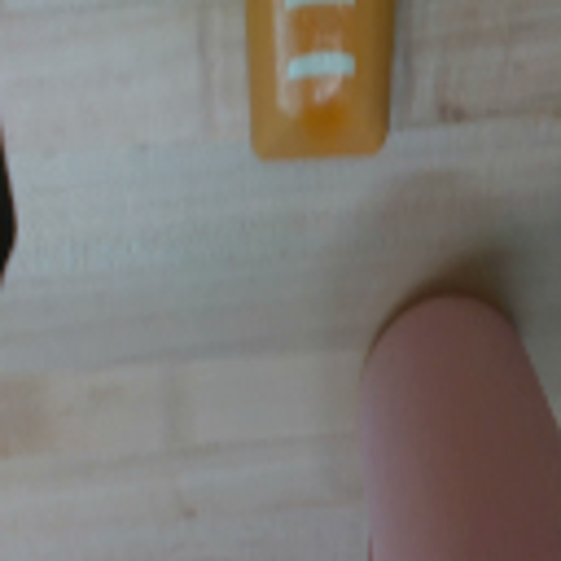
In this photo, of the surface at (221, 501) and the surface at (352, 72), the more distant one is the surface at (221, 501).
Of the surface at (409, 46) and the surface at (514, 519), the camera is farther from the surface at (409, 46).
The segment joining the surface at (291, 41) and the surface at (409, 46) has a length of 5 centimetres.
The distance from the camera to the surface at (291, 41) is 15 centimetres.
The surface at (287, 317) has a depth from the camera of 22 centimetres.
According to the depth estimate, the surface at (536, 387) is 19 centimetres from the camera.
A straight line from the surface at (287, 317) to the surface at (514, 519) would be 10 centimetres long.
